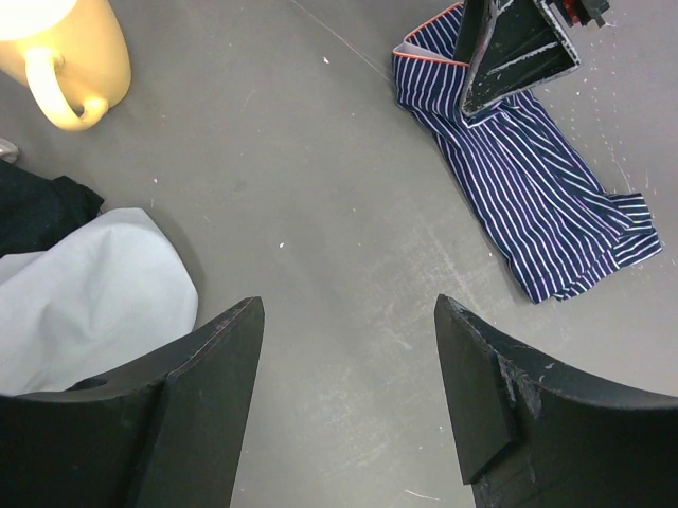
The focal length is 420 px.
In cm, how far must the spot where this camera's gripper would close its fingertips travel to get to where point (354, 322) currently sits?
17.1

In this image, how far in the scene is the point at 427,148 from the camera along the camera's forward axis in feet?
1.13

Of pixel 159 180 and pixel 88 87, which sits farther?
pixel 159 180

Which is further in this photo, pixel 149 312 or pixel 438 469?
pixel 438 469

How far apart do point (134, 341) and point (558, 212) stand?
334 mm

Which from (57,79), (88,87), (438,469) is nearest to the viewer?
(57,79)

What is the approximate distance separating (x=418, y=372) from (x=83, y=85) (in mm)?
306

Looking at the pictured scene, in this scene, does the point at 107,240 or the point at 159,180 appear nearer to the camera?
the point at 107,240

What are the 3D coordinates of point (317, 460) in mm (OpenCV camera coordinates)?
(-20, 150, 300)

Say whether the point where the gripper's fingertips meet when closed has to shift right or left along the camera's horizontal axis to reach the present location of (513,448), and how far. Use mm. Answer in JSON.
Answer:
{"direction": "right", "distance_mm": 31}

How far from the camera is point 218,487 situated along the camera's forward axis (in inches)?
4.01

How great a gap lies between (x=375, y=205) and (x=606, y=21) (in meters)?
0.29

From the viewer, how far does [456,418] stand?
0.12 m

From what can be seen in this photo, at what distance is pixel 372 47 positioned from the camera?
351 millimetres

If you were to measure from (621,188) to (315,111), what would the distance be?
0.28 m

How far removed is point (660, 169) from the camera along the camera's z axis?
0.37m

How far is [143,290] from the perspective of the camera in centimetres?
27.9

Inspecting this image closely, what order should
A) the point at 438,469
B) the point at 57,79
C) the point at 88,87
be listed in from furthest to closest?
the point at 438,469
the point at 88,87
the point at 57,79

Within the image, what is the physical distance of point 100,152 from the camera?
0.31 m

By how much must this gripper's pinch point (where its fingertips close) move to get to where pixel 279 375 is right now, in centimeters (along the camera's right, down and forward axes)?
(-4.9, 7.0, 15.5)

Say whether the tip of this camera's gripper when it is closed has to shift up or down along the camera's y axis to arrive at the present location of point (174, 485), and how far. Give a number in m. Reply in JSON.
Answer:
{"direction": "down", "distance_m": 0.025}

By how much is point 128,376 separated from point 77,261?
0.658 ft

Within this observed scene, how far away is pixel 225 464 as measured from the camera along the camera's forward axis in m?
0.11

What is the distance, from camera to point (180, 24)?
1.087 ft

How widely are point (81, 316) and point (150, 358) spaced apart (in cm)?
20.1

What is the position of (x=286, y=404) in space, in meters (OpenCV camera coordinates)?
(-0.042, 0.110, 0.302)

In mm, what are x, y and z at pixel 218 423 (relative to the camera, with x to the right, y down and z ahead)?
(-31, 42, 102)
